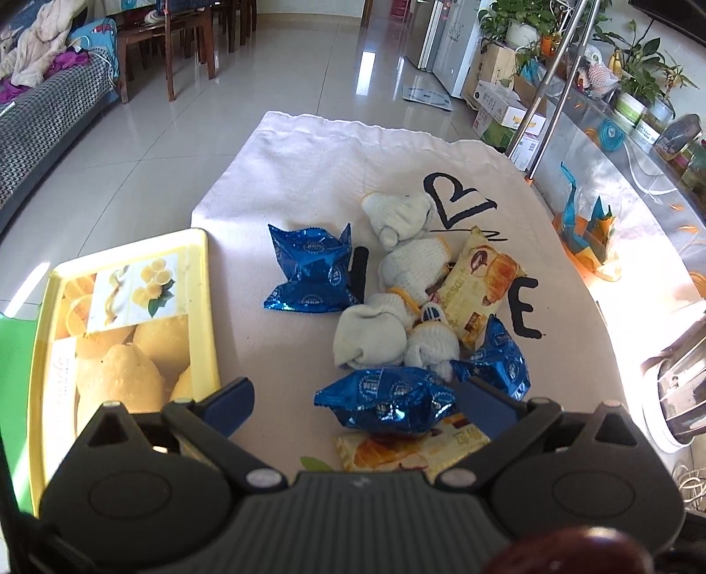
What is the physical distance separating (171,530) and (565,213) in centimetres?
70.4

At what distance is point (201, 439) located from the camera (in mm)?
71

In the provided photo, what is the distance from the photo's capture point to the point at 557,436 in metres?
0.08

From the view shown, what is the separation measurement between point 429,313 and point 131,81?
2.26 meters

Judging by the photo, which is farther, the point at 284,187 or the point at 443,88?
the point at 443,88

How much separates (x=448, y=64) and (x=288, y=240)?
6.066 ft

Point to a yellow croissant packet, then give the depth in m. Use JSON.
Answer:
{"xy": [397, 451], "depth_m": 0.220}

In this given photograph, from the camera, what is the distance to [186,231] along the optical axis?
1.079ft

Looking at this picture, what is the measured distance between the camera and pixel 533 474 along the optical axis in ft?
0.18

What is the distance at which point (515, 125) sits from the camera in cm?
100.0

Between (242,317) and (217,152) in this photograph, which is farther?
(217,152)

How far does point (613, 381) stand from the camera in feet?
1.08

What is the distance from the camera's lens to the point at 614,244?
499mm

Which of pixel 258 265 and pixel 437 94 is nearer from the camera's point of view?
pixel 258 265

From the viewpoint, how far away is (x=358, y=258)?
355mm

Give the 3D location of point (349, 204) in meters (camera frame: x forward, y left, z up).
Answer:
(0.368, 0.014, 0.115)

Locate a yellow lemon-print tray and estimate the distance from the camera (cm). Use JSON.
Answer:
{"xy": [126, 309], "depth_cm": 27.7}

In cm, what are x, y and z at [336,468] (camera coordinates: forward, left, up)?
(24.1, 2.0, -13.0)

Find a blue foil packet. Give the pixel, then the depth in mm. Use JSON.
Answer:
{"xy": [388, 402], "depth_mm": 199}

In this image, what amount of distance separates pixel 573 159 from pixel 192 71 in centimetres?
197.6
